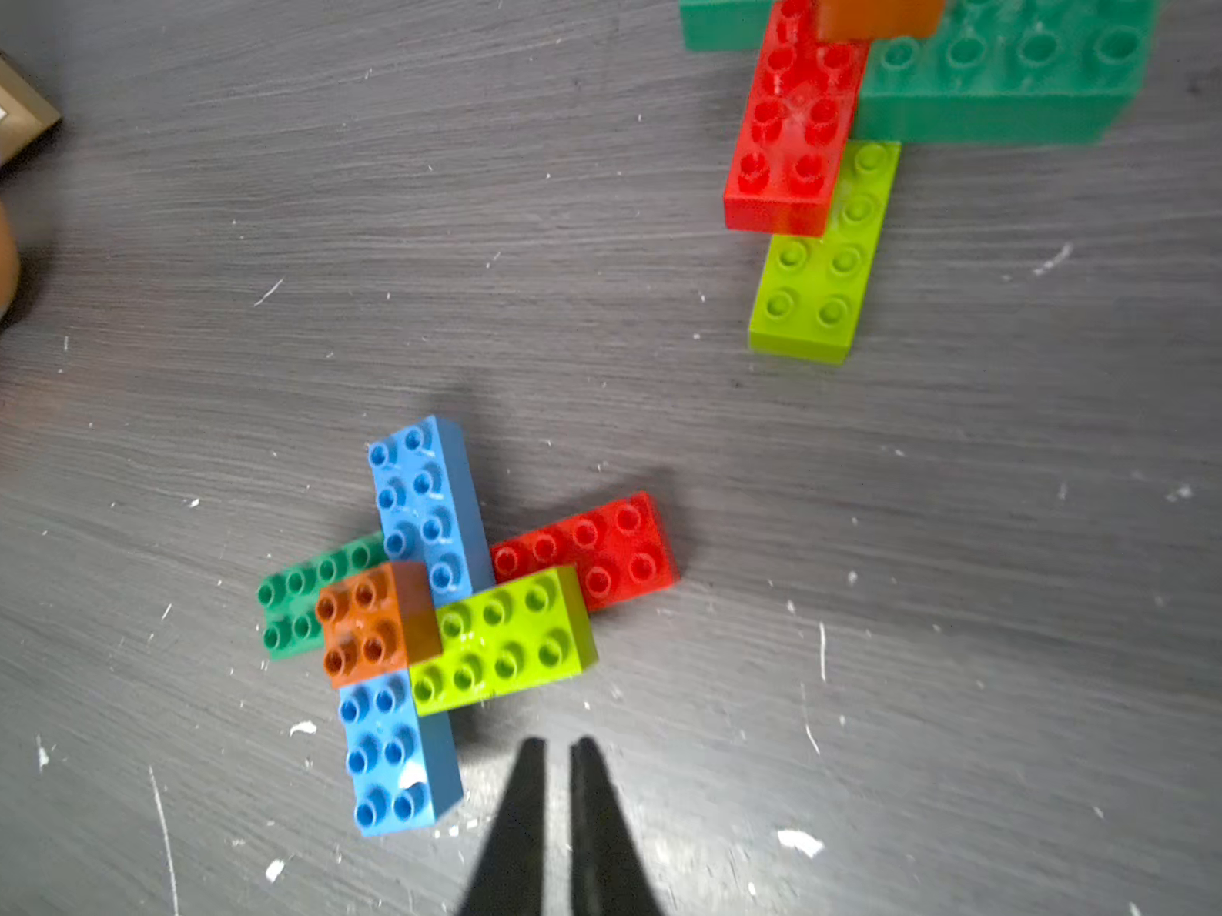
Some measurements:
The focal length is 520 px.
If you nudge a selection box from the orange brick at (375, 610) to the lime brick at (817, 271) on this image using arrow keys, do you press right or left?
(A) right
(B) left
A
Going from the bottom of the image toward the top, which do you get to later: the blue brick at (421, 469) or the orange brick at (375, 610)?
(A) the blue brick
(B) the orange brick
A
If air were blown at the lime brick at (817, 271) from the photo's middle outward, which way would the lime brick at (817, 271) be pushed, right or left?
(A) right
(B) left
A
